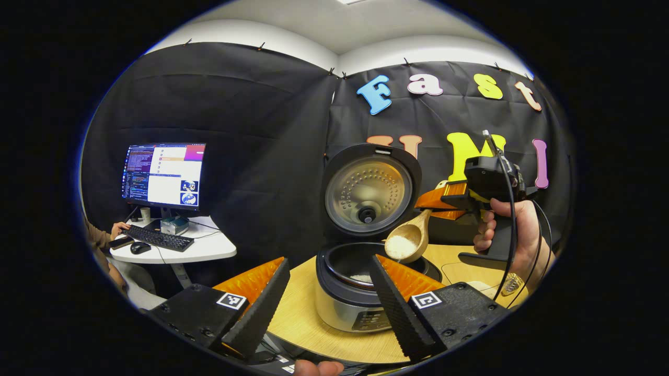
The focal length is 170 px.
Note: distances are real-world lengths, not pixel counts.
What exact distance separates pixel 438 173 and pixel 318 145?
0.75m

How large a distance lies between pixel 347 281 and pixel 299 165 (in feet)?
2.80

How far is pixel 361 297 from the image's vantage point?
6.87 inches

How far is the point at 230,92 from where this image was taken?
0.59m

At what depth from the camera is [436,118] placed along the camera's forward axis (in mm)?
659

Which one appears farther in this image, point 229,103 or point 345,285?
point 229,103

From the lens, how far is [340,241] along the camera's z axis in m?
0.37

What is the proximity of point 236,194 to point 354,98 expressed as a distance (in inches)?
40.73

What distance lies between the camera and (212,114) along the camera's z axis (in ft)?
1.88

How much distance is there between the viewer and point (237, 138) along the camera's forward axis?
0.71 meters

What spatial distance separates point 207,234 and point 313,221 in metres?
0.64

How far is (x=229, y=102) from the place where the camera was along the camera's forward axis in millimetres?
608

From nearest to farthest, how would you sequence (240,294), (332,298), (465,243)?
(240,294), (332,298), (465,243)

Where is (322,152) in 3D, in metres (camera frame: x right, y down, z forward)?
(-0.072, -0.279, 1.077)

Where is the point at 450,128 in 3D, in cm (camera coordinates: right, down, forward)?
(57.8, -34.4, 61.5)

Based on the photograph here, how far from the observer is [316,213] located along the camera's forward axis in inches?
40.57

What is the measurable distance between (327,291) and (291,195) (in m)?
0.80

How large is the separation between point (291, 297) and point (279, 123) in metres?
0.93

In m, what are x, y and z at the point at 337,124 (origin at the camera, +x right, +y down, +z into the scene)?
(0.029, -0.501, 1.036)

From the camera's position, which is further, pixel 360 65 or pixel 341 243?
pixel 360 65

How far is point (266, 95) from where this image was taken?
74.3cm

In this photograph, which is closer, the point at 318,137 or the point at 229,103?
the point at 229,103

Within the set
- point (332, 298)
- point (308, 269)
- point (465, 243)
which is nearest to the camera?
point (332, 298)
